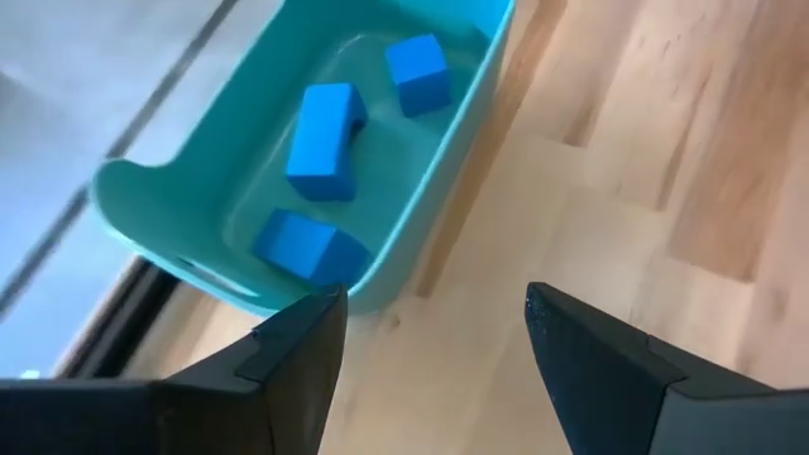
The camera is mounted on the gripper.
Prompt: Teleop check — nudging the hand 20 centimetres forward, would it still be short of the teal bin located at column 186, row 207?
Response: Nope.

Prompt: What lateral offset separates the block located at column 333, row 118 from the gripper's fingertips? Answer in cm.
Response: Left by 5.0 centimetres.

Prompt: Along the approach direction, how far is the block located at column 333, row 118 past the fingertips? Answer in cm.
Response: 13.1 centimetres.

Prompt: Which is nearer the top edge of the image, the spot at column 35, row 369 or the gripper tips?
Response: The gripper tips.

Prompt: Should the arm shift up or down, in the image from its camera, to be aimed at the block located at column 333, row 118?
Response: Up.

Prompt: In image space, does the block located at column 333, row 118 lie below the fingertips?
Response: Nope.

